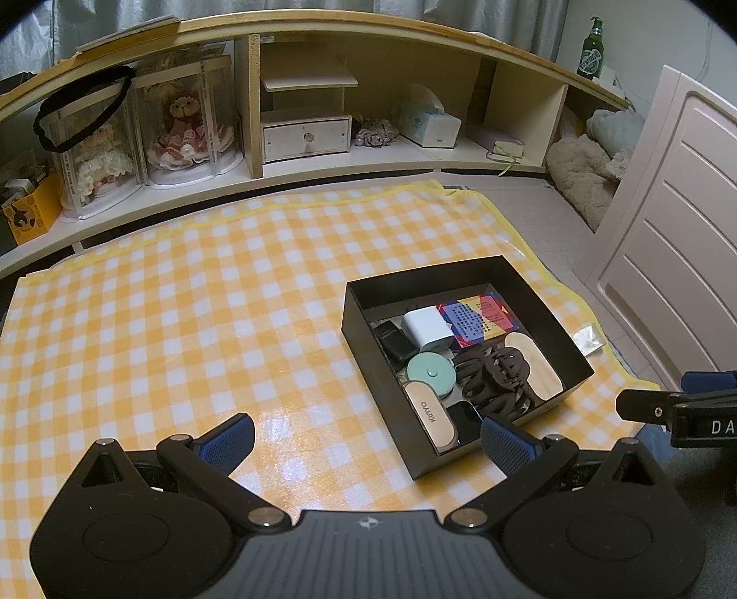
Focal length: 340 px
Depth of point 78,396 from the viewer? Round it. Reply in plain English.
Along the camera's viewing axis, point 78,396 is 24cm out.
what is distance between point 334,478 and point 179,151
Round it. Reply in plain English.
Point 334,478 and point 179,151 sit about 55cm from each other.
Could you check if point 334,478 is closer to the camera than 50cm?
yes
